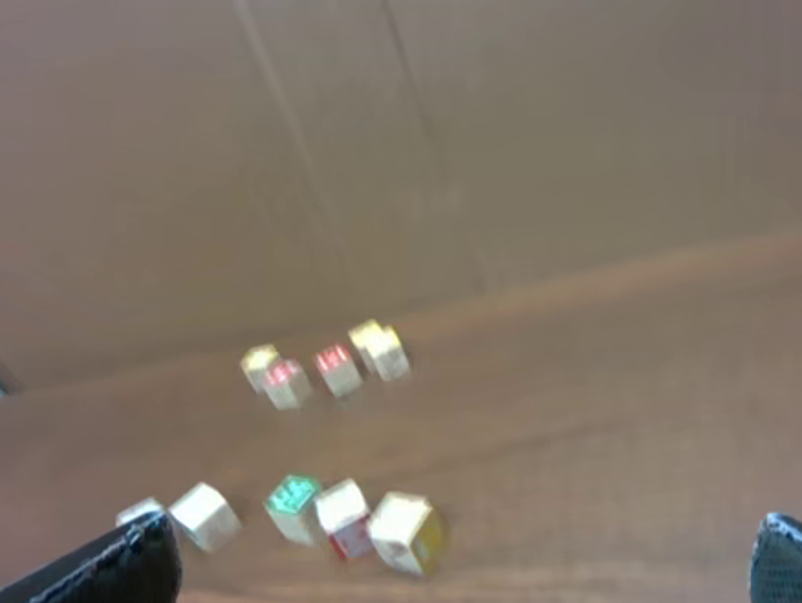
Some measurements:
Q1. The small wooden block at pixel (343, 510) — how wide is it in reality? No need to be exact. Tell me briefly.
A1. It's about 30 mm across.

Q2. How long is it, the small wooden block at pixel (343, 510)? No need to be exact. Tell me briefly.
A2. Approximately 47 mm.

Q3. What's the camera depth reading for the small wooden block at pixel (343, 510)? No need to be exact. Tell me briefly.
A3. About 377 mm from the camera.

